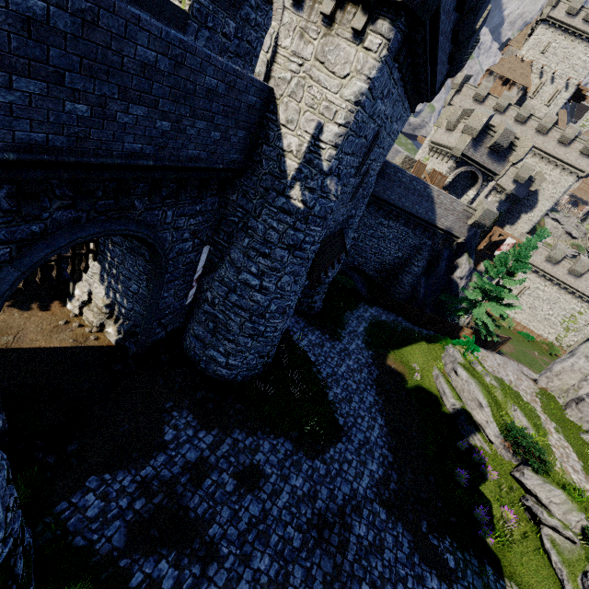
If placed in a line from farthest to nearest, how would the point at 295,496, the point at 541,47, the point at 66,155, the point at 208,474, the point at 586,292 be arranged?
the point at 541,47 → the point at 586,292 → the point at 295,496 → the point at 208,474 → the point at 66,155

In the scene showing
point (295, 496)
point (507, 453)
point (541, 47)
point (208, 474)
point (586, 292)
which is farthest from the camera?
point (541, 47)

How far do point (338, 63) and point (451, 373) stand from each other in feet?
62.3

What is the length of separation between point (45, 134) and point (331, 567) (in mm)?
13245

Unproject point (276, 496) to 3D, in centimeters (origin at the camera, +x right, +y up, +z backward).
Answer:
(-64, -720, -1050)

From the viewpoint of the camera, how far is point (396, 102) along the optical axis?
38.3ft

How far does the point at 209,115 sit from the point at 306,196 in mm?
3734

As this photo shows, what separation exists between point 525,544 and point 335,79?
64.4ft

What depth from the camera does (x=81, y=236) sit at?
6.79 metres

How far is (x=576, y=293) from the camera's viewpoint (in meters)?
37.8

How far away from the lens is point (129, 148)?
20.5 feet

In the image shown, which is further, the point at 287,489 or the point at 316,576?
the point at 287,489

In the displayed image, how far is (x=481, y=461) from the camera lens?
15.4 meters

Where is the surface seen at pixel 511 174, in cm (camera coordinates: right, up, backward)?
(2792, 1547, -3794)

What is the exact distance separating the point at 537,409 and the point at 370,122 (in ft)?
68.2

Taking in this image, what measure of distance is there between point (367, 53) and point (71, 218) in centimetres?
864

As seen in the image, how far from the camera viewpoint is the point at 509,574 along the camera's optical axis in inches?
464

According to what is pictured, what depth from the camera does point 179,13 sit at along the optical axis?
9.12 m

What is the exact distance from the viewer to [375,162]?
15.2 metres

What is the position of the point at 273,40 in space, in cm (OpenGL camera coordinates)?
(-61, 751, -870)

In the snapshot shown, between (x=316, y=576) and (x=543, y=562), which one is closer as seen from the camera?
(x=316, y=576)

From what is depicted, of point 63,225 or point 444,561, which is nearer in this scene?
point 63,225

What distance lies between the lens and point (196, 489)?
31.6 feet
